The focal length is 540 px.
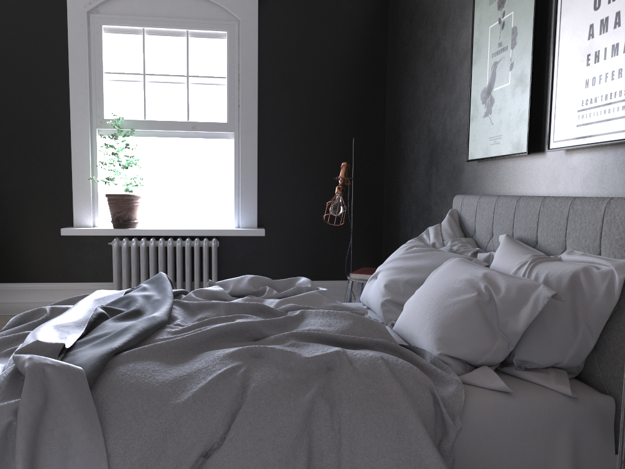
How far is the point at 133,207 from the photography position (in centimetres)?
537

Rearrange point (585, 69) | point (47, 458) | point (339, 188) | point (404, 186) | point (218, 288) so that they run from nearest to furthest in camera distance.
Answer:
point (47, 458) → point (585, 69) → point (218, 288) → point (339, 188) → point (404, 186)

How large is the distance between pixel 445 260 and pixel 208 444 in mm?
1642

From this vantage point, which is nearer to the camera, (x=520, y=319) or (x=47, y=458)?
(x=47, y=458)

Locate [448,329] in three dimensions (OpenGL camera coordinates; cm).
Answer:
(54, -34, -217)

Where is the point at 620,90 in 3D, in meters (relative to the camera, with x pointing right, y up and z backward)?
(1.24, 0.62, -2.18)

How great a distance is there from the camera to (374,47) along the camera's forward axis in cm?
580

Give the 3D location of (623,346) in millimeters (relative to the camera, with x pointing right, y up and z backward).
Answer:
(1153, -375, -2006)

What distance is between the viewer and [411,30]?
5005mm

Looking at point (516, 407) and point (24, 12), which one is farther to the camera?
point (24, 12)

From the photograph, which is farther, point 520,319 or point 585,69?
point 585,69

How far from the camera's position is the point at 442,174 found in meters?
4.23

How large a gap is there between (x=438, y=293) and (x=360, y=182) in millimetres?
3713

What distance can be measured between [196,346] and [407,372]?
0.84m

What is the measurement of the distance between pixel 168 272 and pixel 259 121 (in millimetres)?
1828

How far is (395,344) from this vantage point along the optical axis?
218cm

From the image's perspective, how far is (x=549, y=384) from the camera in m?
2.03

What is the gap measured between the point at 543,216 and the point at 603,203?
1.32 ft

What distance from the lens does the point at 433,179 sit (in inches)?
174

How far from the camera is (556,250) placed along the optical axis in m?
2.40

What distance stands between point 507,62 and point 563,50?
1.81 ft

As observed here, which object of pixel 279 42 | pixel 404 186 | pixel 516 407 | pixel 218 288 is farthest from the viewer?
pixel 279 42

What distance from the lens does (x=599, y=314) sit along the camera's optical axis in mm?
2035
